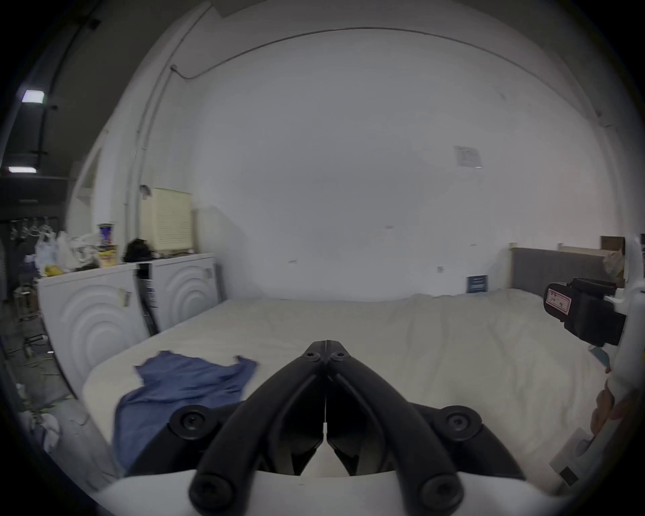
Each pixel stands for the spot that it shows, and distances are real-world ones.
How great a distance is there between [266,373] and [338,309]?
22.95 inches

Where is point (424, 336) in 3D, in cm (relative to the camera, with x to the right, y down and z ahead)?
(38.9, 29.6, 62.7)

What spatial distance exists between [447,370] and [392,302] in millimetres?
639

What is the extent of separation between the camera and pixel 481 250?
1.033 metres

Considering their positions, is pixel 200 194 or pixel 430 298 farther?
pixel 200 194

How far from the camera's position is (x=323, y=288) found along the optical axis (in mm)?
1264

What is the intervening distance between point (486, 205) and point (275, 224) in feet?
5.015

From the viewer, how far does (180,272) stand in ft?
3.115

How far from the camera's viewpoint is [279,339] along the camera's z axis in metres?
0.688

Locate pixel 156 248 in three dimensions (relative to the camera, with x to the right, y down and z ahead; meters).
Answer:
(-1.123, -0.069, 0.969)

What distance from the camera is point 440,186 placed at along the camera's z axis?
1062 millimetres

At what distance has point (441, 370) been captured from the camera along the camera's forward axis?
16.49 inches

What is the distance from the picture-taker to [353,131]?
1131 mm

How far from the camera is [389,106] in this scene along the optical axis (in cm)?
105.7

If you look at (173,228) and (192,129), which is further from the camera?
(192,129)

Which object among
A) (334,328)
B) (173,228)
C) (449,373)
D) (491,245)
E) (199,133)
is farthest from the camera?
(199,133)

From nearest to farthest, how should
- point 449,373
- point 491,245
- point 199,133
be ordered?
1. point 449,373
2. point 491,245
3. point 199,133

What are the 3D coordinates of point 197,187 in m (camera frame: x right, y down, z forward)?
(-1.137, -0.645, 1.415)

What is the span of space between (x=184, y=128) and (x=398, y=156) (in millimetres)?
2152

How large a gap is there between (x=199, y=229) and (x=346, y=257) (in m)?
1.283

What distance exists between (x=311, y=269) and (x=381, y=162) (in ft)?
2.802

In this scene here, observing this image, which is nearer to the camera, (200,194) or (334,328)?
(334,328)

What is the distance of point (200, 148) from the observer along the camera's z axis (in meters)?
1.373
